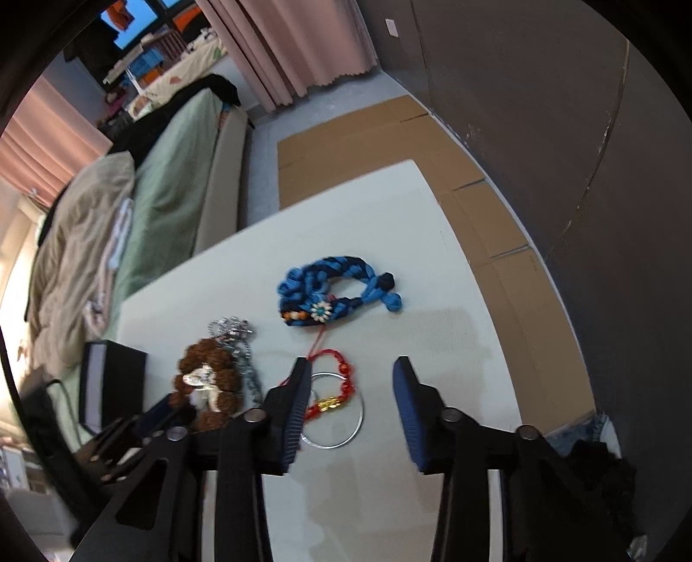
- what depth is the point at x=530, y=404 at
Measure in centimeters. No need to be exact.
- Approximately 46 centimeters
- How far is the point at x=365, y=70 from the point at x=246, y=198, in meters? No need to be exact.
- Approximately 1.01 meters
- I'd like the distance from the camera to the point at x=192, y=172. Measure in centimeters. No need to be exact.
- Approximately 61 centimeters
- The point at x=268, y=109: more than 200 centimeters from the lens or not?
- No
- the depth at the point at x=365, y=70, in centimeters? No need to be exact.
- Approximately 109 centimeters
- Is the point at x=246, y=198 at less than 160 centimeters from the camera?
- Yes
